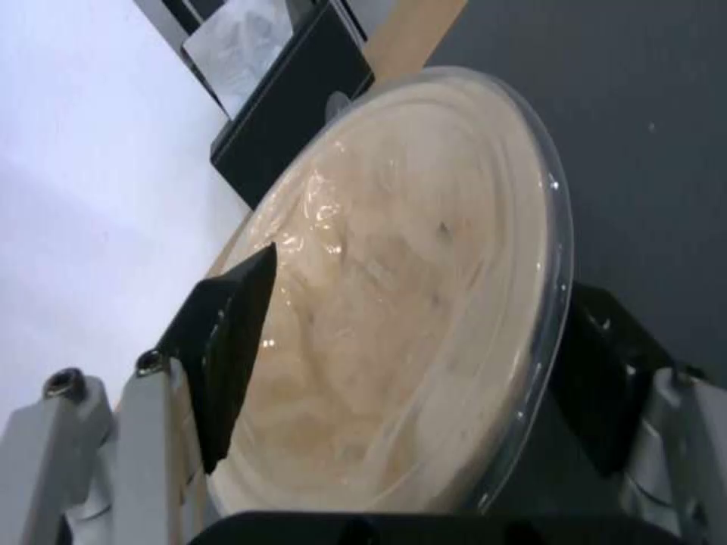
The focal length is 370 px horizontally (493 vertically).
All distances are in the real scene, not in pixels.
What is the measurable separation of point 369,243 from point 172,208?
0.55 metres

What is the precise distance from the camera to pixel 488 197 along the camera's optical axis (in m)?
0.13

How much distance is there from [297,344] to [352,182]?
0.235 feet

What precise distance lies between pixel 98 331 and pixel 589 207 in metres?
0.75

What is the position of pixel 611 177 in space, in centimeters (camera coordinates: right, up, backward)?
(11.5, 3.3, -16.9)

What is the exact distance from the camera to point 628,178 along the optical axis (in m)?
0.16

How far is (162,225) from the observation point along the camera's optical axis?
2.057 ft

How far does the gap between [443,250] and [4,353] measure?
778 millimetres

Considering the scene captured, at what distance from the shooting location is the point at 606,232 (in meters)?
0.16

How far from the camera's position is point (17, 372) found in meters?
0.62

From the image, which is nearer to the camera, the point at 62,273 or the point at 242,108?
the point at 242,108

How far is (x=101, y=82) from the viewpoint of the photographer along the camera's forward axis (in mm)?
543

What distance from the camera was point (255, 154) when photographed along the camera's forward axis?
16.39 inches

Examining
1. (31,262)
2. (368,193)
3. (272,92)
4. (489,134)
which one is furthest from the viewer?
(31,262)

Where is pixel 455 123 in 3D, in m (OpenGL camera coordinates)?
(0.039, 0.047, -0.154)

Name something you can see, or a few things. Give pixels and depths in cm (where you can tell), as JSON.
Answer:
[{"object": "beige pulp bowl", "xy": [401, 303]}, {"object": "black tissue box", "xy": [295, 113], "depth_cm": 42.4}]

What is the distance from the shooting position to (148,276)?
64.3 centimetres

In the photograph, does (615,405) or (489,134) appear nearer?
(615,405)
